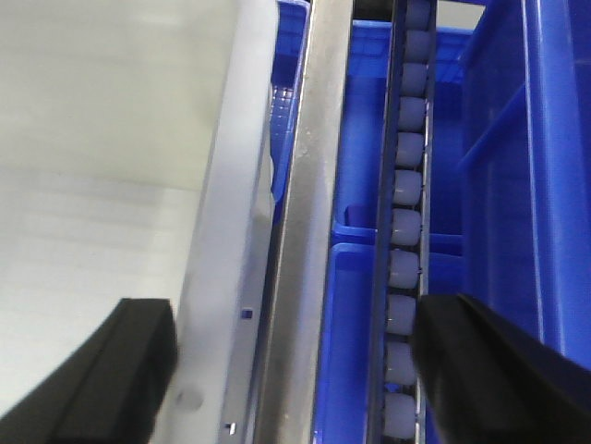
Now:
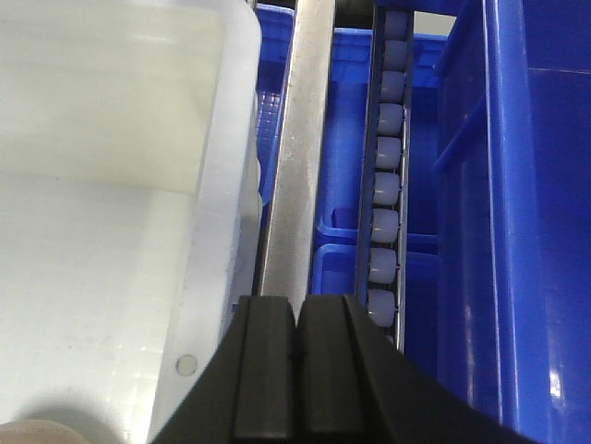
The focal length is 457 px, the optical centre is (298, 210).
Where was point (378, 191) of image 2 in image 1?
[398, 190]
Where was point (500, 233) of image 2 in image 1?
[544, 240]
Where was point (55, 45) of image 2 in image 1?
[53, 30]
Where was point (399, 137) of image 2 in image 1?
[421, 133]
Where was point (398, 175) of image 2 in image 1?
[420, 173]
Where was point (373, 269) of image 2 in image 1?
[393, 273]
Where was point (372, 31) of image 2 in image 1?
[392, 22]
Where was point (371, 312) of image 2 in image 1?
[391, 319]
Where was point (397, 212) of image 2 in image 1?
[419, 212]
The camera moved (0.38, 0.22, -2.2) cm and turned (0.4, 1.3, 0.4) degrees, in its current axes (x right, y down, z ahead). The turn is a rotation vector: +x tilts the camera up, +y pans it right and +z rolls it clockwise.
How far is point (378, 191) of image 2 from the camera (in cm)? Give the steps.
In image 1: (398, 190)
Lens distortion: small
Without the rotation = (398, 190) rotated by (-0.4, -1.3, -0.4) degrees = (387, 193)
Disparity in x = 387 − 378 = 9 px, too small to triangulate
Depth by eye ≈ 41.1 cm
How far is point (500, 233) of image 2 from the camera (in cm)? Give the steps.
In image 1: (544, 240)
Lens distortion: small
Without the rotation = (544, 240) rotated by (-0.4, -1.3, -0.4) degrees = (531, 241)
Disparity in x = 531 − 500 = 31 px
Pixels from centre = 531 − 298 = 233 px
Depth = (focal length × move right − pixels from centre × move ahead) ÷ disparity = (457 × 0.38 − 233 × (-2.2)) ÷ 31 = (173.66 − (-512.6)) ÷ 31 = 686.26 ÷ 31 = 22.1 cm
